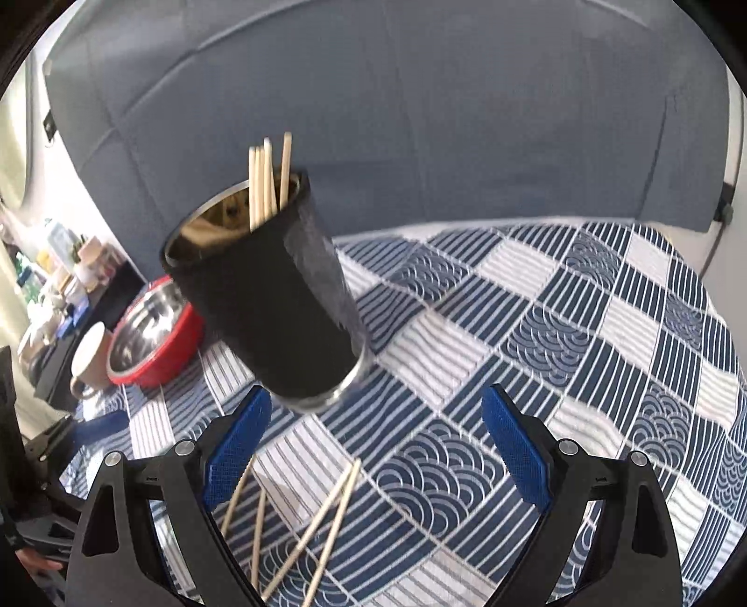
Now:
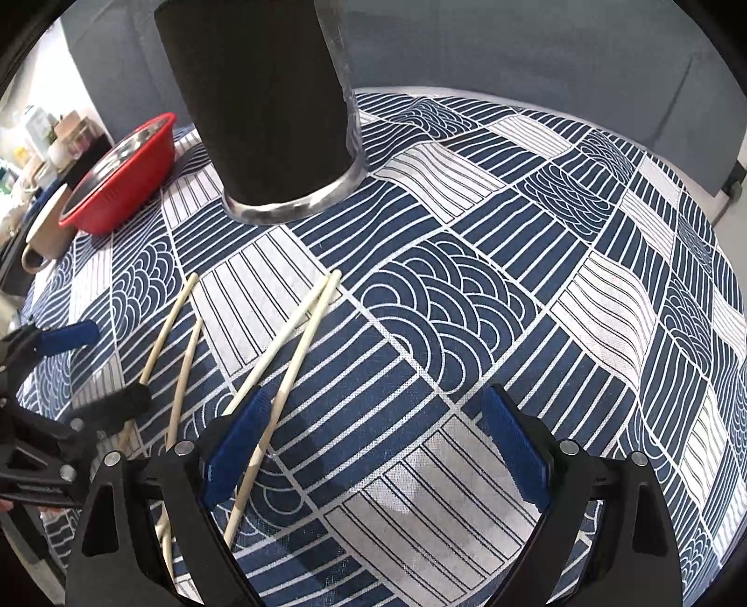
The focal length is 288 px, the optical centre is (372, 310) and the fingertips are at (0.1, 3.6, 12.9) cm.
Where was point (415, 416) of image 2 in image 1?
[415, 551]
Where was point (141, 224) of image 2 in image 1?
[188, 386]
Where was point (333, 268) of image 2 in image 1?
[356, 456]
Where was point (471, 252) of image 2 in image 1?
[456, 433]
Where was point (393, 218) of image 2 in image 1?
[396, 413]
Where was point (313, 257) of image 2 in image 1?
[340, 447]
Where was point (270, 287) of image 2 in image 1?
[312, 468]
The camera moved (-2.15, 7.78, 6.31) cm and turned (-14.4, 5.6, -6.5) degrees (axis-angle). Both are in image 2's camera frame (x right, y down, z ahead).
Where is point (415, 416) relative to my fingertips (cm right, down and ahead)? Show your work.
Same point in image 1: (415, 551)
Lens distortion: large, but it mostly cancels out here
Corrected for the turn = (415, 551) rotated by (14.4, -5.6, 6.5) degrees = (363, 448)
Disparity in x = 363 − 415 = -52 px
Pixels from centre = 363 − 372 = -9 px
Depth = (focal length × move right − pixels from centre × move ahead) / disparity = (288 × (-2.15) − (-9) × 6.31) / (-52) = (-619.2 − (-56.79)) / (-52) = -562.41 / (-52) = 10.8 cm
Right of the camera ≈ 1.7 cm
Down from the camera ≈ 4.2 cm
Offset = (right, down, depth) − fingertips = (1.7, 4.2, 10.8) − (0.1, 3.6, 12.9) = (1.6, 0.6, -2.1) cm
Between the fingers? yes
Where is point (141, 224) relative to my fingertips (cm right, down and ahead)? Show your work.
Same point in image 1: (188, 386)
Lens distortion: too large to triangulate
Depth by eye ≈ 20.2 cm
Right of the camera ≈ -22.3 cm
Down from the camera ≈ -8.4 cm
Offset = (right, down, depth) − fingertips = (-22.3, -8.4, 20.2) − (0.1, 3.6, 12.9) = (-22.4, -12.0, 7.3) cm
Between the fingers? no
